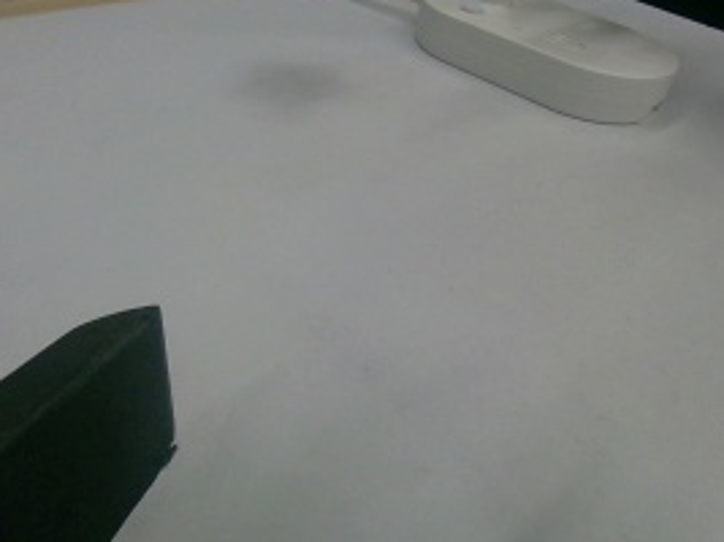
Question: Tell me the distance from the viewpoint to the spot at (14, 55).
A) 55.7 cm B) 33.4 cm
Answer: B

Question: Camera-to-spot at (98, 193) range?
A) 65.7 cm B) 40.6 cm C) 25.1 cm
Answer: C

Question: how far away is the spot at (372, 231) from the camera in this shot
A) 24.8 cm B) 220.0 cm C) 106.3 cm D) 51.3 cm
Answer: A

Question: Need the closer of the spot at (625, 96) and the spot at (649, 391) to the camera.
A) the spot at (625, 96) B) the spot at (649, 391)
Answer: B

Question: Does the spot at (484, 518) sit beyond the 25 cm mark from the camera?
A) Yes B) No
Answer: B

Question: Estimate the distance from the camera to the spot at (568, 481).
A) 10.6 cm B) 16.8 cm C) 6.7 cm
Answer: B

